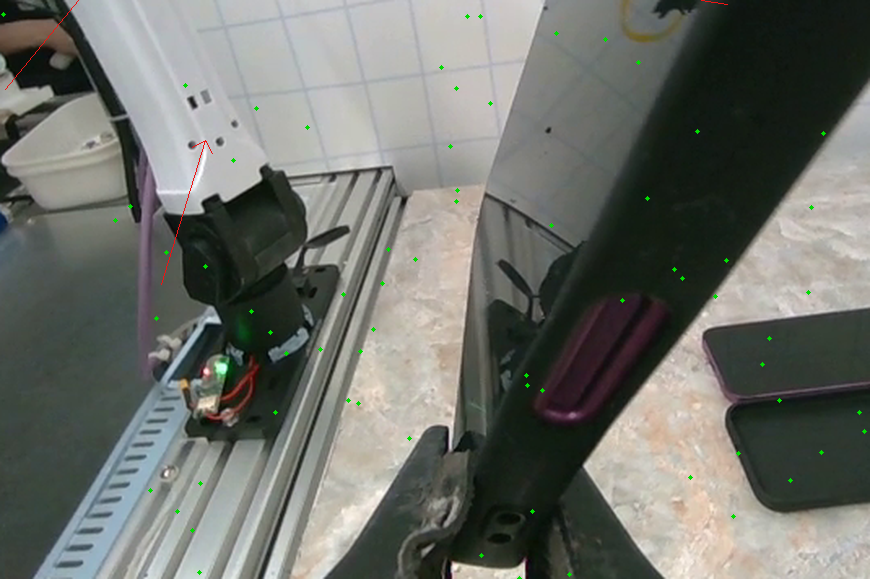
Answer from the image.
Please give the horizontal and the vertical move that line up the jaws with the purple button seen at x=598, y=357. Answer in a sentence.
The planar move that aligns the end effector with the purple button seen at x=598, y=357 is 0.9 cm to the right and 3.9 cm up.
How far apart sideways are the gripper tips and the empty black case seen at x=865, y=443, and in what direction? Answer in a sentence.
The horizontal offset in the image from the tool tip to the empty black case seen at x=865, y=443 is 22.1 cm to the right.
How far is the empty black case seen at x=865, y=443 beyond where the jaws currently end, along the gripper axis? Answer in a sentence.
Along where the gripper points, the separation between its tips and the empty black case seen at x=865, y=443 is 20.8 cm.
